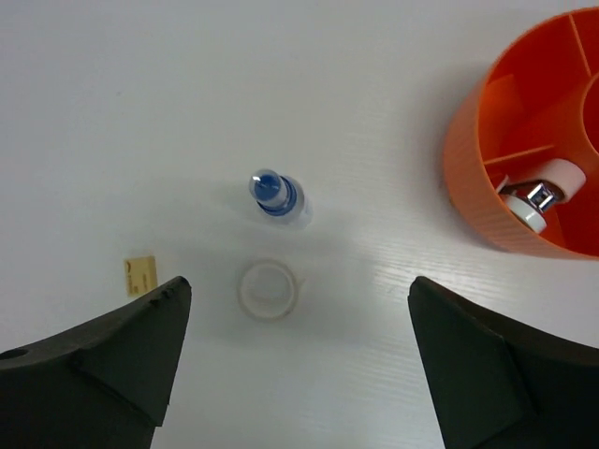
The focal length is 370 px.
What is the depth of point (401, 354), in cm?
29.7
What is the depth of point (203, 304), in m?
0.311
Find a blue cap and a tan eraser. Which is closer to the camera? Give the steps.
Blue cap: pixel (278, 195), depth ≈ 18.6 cm
Tan eraser: pixel (140, 275), depth ≈ 30.5 cm
Comparison: 18.6 < 30.5
Closer: blue cap
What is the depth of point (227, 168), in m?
0.316
